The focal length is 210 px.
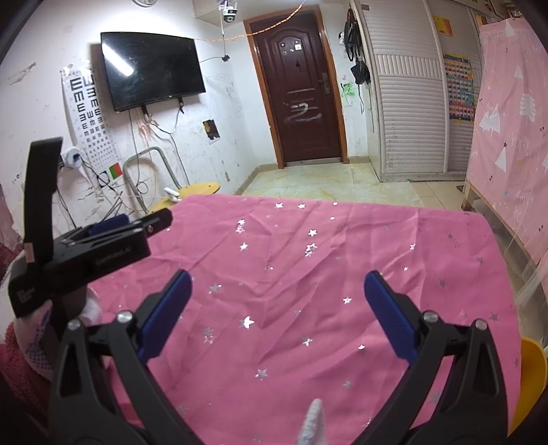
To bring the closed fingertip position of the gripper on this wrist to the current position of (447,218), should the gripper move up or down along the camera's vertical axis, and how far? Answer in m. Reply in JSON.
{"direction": "up", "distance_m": 0.034}

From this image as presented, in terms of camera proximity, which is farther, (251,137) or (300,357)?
(251,137)

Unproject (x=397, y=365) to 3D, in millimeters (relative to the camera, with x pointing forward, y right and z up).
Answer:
(105, 86, -107)

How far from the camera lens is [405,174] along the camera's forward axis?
5.824 ft

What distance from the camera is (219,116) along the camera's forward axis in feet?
6.216

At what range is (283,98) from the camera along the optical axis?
2281 mm

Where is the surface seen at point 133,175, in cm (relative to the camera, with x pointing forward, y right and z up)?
(97.7, -82.2, 22.9)

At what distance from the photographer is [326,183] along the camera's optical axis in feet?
6.939

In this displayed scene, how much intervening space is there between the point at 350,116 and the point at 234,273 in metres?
2.455

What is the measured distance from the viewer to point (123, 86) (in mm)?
759

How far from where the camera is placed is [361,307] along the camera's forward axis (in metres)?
0.160

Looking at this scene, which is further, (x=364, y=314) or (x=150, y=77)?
(x=150, y=77)

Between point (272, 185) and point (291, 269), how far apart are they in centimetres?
216.2

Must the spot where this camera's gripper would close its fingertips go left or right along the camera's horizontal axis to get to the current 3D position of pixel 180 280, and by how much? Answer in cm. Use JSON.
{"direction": "left", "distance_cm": 5.1}

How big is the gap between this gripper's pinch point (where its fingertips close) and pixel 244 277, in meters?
0.106

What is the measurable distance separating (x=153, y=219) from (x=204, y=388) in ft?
0.496

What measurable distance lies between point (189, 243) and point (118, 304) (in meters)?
0.146

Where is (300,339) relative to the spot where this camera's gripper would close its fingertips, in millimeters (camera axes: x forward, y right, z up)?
(20, 17, -63)

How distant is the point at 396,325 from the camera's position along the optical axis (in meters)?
0.071

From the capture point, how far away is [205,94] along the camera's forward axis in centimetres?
164.3

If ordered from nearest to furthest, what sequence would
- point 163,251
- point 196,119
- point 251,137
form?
1. point 163,251
2. point 196,119
3. point 251,137

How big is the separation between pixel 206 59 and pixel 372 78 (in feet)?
5.156

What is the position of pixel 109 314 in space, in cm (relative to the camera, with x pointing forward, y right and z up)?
(18.4, -21.9, -12.7)

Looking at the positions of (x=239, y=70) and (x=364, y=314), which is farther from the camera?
(x=239, y=70)

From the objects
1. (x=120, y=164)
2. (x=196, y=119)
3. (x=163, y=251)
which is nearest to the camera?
(x=163, y=251)

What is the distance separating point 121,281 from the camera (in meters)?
0.238

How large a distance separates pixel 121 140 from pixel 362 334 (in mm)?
1304
